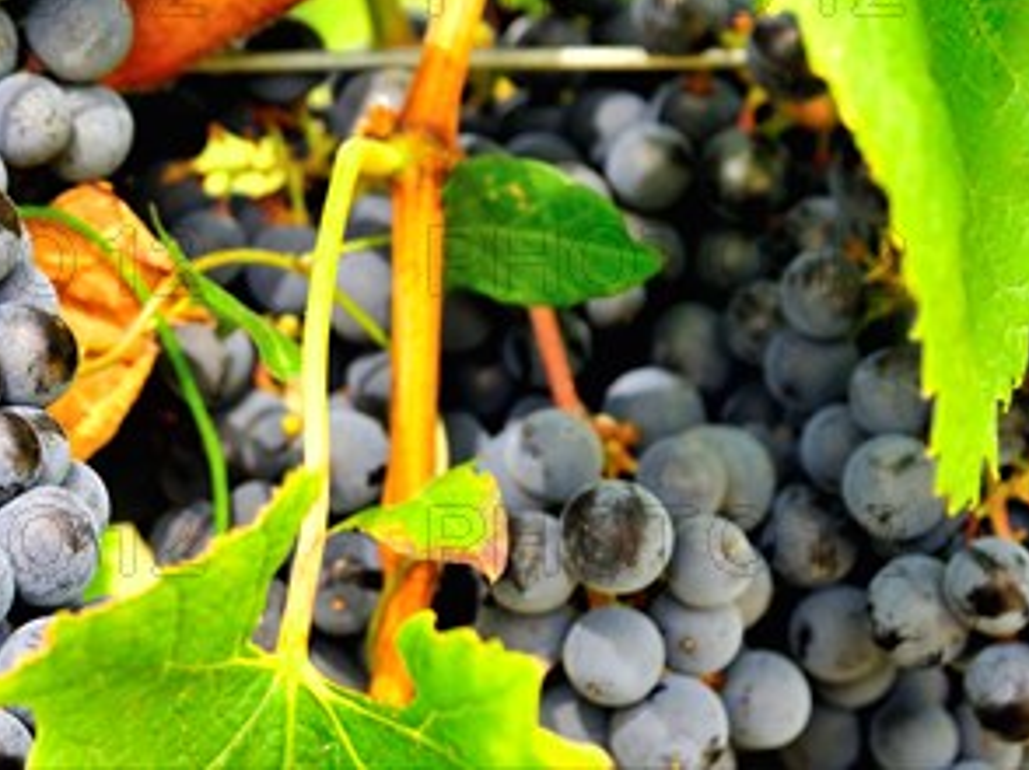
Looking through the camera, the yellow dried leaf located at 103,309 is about 18.2 inches away.
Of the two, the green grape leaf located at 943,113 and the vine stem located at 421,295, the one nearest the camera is the green grape leaf.
